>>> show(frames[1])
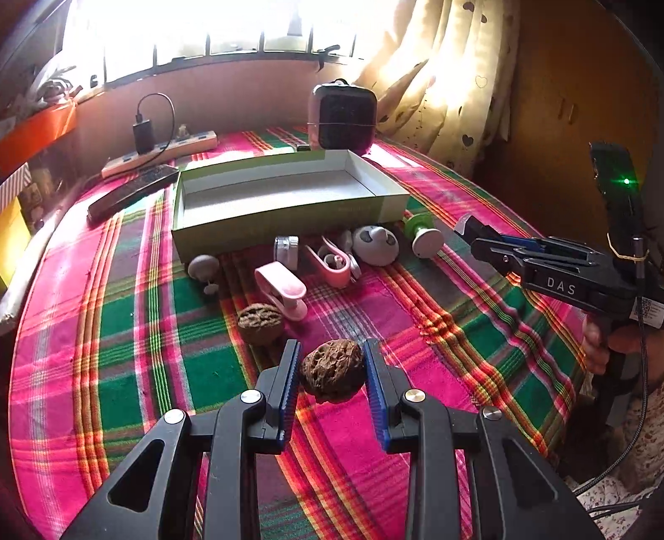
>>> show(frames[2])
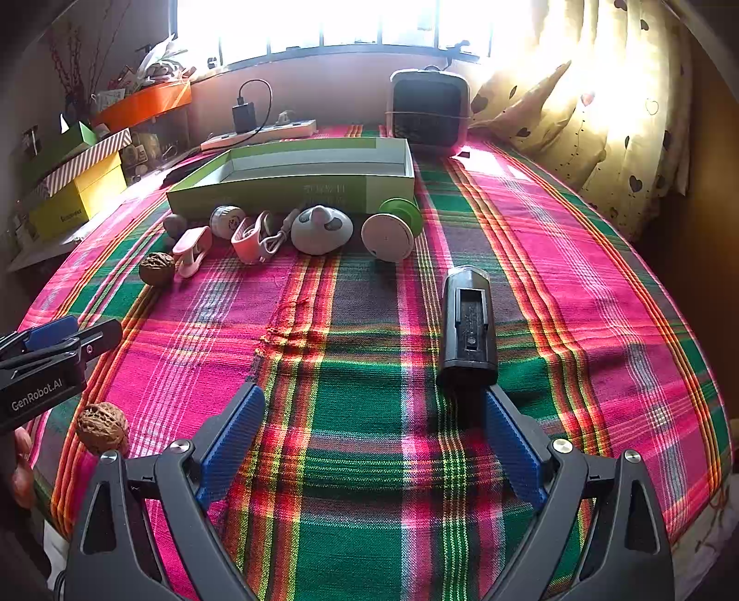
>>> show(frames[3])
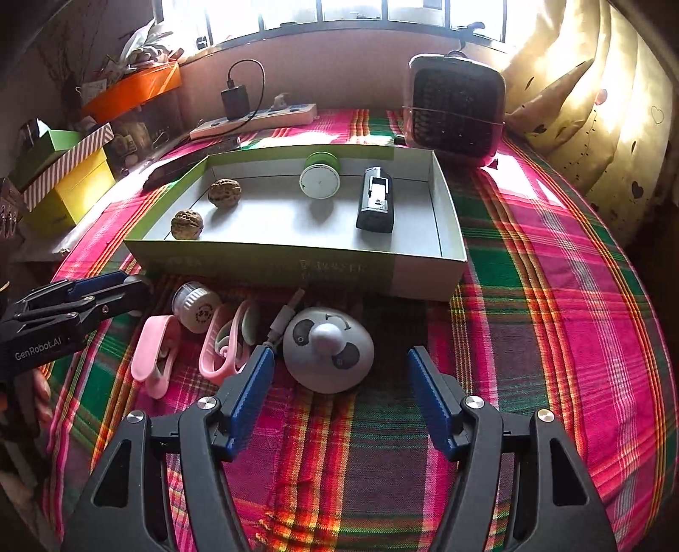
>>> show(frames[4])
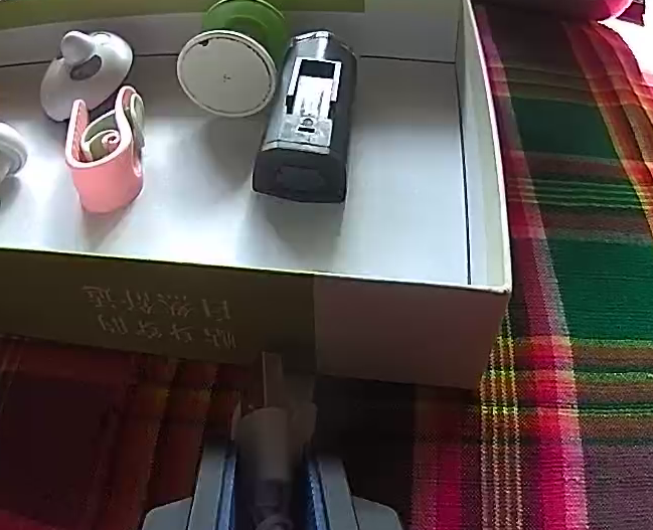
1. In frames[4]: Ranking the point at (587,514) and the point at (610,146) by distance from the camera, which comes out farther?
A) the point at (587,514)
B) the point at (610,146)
B
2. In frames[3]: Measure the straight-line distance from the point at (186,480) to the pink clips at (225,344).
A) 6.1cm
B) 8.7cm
B
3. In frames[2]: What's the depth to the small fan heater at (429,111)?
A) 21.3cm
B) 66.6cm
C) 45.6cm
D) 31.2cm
D
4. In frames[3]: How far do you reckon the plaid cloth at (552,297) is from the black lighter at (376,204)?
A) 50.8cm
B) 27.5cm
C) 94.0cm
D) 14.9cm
D
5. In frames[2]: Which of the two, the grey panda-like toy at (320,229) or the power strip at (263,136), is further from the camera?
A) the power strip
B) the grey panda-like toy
A
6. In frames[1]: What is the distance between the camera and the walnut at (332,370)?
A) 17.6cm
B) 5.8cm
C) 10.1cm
C
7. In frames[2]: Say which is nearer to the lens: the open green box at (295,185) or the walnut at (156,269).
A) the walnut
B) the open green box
A
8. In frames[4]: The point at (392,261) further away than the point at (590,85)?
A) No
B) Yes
A
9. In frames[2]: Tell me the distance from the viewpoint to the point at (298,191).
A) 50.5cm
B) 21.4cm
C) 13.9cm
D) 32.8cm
B
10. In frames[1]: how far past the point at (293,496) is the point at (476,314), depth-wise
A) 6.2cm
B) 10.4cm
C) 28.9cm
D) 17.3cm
B
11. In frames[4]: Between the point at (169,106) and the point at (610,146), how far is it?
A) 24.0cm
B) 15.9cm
B
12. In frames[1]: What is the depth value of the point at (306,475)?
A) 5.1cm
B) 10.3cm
B
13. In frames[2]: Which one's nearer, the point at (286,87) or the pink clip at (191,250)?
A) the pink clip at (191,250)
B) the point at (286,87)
A
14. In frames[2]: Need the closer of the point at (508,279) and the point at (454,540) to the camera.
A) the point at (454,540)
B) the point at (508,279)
A
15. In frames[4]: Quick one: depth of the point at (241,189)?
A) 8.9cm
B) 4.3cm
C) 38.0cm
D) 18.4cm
D
